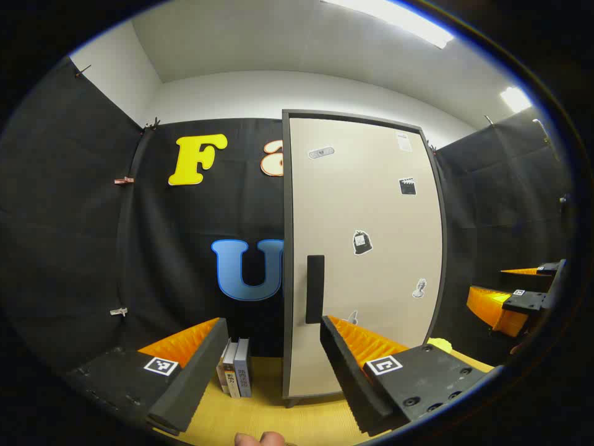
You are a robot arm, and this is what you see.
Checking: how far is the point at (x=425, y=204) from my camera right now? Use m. 0.401 m
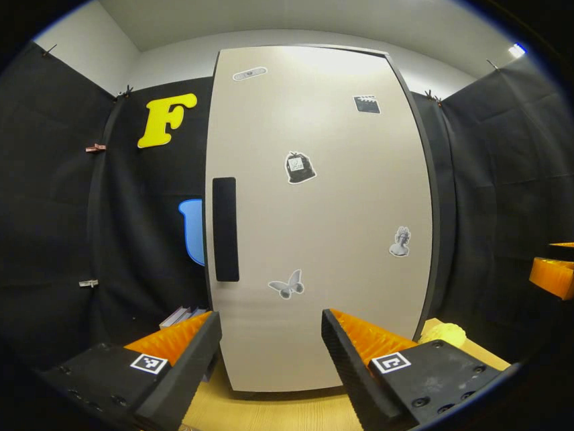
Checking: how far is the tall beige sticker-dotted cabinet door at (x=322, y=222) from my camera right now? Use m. 0.317 m
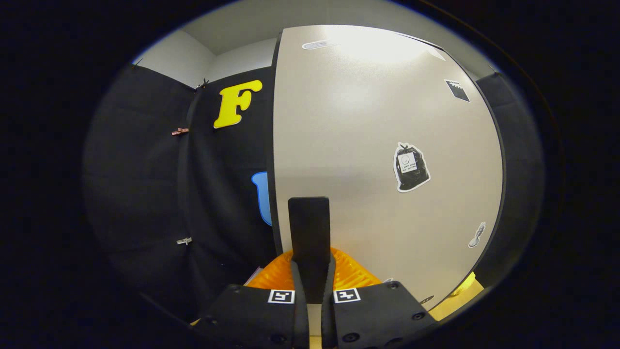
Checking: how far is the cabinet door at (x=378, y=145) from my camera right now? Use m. 0.144 m
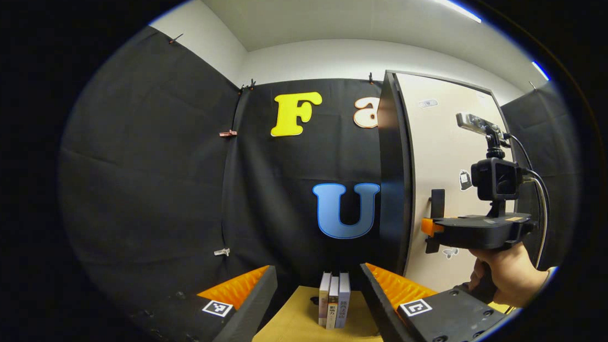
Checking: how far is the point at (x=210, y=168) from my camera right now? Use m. 0.824 m
